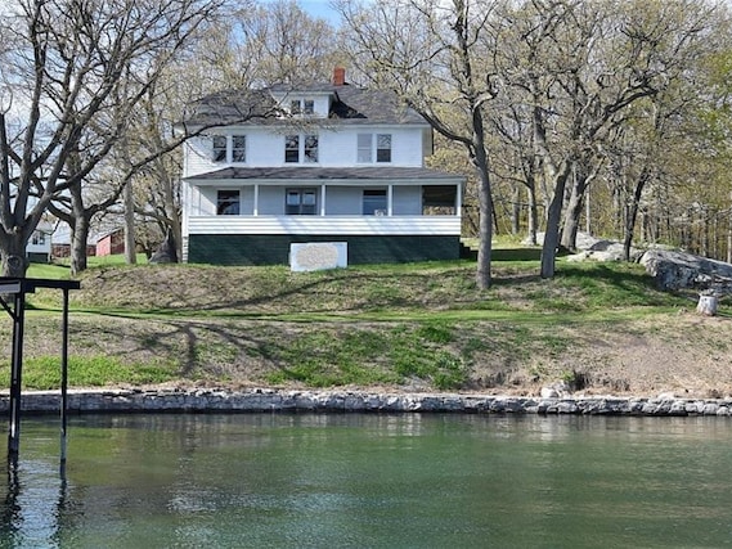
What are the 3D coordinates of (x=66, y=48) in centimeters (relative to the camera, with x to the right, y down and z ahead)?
(-939, -709, 3218)

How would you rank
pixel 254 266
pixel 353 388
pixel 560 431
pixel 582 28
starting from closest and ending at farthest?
pixel 560 431 → pixel 353 388 → pixel 582 28 → pixel 254 266

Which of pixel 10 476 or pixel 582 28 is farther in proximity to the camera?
pixel 582 28

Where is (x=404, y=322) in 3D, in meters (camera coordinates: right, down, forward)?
(1.22, 1.51, 32.43)

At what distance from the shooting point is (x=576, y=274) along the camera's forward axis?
39.3 m

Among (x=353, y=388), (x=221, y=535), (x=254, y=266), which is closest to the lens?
(x=221, y=535)

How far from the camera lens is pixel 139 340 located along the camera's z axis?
29298mm

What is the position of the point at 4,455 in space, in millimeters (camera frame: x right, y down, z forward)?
(-6467, 3246, 18391)

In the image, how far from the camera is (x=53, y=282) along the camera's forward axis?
57.4 ft

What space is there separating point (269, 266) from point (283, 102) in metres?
7.90

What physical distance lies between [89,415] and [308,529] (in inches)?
486

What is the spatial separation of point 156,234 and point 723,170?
3514 cm

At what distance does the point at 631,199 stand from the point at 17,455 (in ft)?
94.4

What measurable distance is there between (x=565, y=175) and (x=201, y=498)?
2559cm

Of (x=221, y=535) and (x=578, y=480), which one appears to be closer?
(x=221, y=535)

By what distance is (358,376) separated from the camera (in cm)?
2872

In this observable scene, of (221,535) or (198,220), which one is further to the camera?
(198,220)

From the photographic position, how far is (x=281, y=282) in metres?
38.9

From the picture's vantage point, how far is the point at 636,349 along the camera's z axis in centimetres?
3050

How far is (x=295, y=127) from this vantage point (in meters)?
38.8

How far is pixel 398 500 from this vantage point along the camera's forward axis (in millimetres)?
15511

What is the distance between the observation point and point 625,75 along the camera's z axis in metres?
37.5

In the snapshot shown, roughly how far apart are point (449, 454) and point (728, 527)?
6729mm
